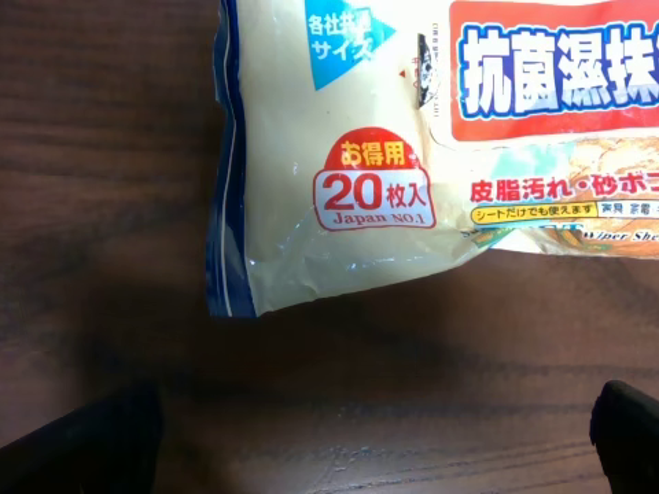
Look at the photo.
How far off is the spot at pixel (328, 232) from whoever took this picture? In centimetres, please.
About 12.3 cm.

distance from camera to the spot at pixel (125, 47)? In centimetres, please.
About 15.3 cm.

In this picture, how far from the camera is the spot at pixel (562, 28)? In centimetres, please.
About 12.9 cm.

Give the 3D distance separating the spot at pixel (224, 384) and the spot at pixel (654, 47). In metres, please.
About 0.165 m.

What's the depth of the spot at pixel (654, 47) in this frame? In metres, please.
About 0.124 m.

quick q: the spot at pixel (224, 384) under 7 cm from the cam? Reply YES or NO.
NO.

